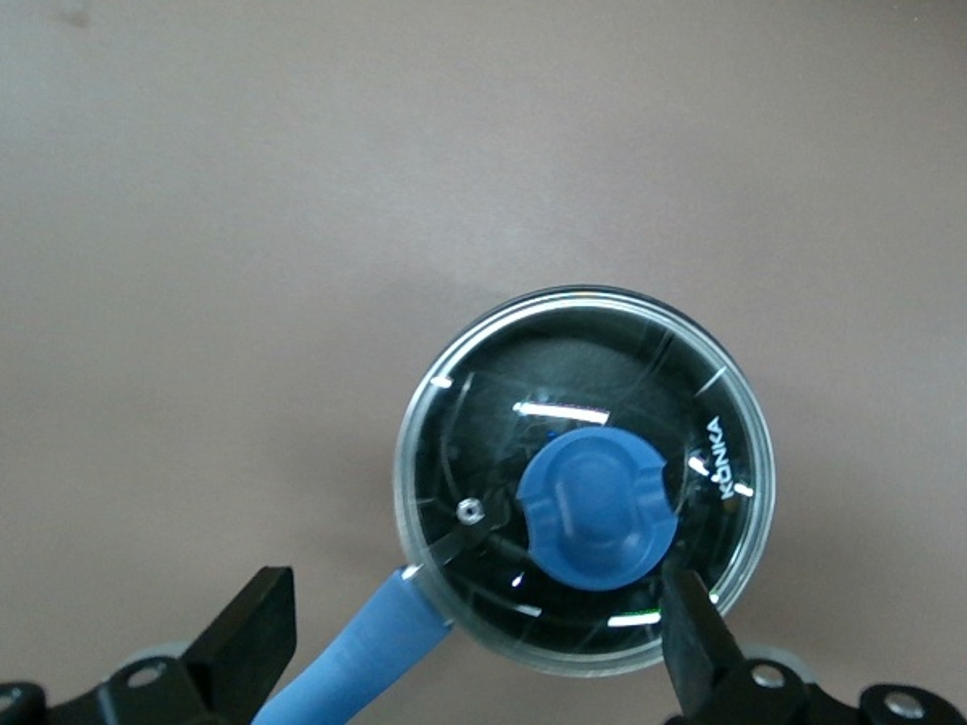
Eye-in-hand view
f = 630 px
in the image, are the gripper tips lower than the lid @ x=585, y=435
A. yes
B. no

A

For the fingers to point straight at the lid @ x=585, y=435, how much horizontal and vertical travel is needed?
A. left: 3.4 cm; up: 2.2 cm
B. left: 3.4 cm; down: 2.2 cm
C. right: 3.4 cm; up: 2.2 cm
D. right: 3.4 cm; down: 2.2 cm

C

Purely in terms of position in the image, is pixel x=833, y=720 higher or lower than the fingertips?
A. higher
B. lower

B

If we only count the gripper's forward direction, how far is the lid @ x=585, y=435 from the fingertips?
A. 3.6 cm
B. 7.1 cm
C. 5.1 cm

B

